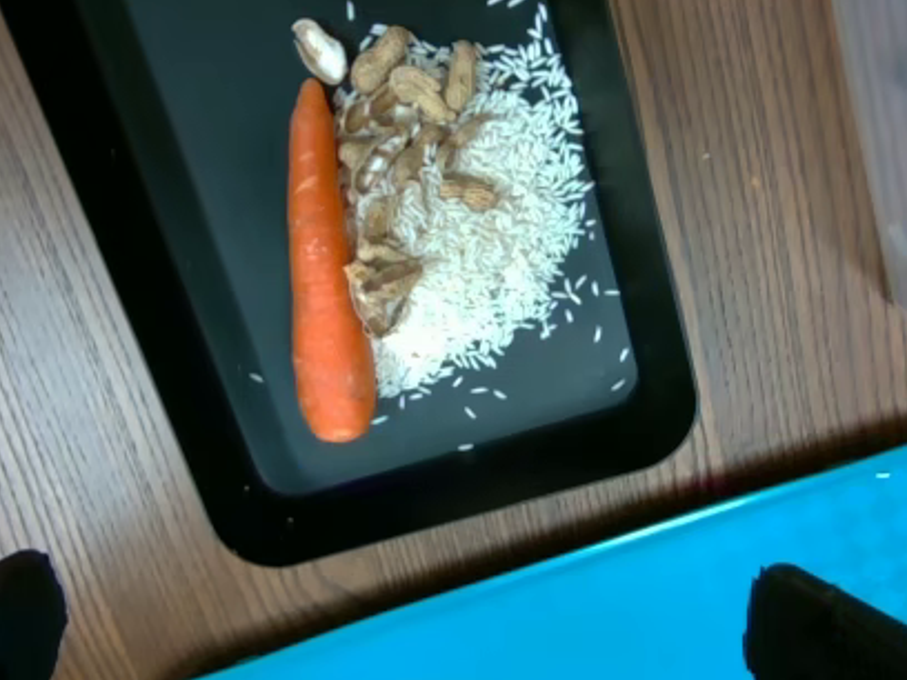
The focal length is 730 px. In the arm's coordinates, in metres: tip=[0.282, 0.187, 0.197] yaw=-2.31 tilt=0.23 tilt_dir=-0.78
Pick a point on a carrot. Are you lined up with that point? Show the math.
Carrot: at (332, 358)
Spot straight below the gripper: (401, 321)
Offset right in the image ≈ -0.026 m
Offset up in the image ≈ -0.013 m
Image right, in the arm's axes = (cos(yaw), sin(yaw)) = (cos(-2.31), sin(-2.31)) = (-0.674, -0.739)
Image up, in the arm's axes = (-sin(yaw), cos(yaw)) = (0.739, -0.674)
Move = offset right * image right + offset up * image up = -0.026 * (-0.674, -0.739) + (-0.013) * (0.739, -0.674) = (0.008, 0.028) m
Goal = tip + move = (0.282, 0.187) + (0.008, 0.028) = (0.290, 0.215) m
Distance to move = sqrt(0.008^2 + 0.028^2) = 0.029 m
Lined up (within 0.02 m)? 0.029 >= 0.02, so no
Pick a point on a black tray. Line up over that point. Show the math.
Black tray: at (150, 16)
Spot straight below the gripper: (401, 321)
Offset right in the image ≈ -0.094 m
Offset up in the image ≈ 0.111 m
Image right, in the arm's axes = (cos(yaw), sin(yaw)) = (cos(-2.31), sin(-2.31)) = (-0.674, -0.739)
Image up, in the arm's axes = (-sin(yaw), cos(yaw)) = (0.739, -0.674)
Move = offset right * image right + offset up * image up = -0.094 * (-0.674, -0.739) + 0.111 * (0.739, -0.674) = (0.145, -0.005) m
Goal = tip + move = (0.282, 0.187) + (0.145, -0.005) = (0.427, 0.182) m
Distance to move = sqrt(0.145^2 + (-0.005)^2) = 0.145 m
Already lined up (within 0.02 m)? 0.145 >= 0.02, so no
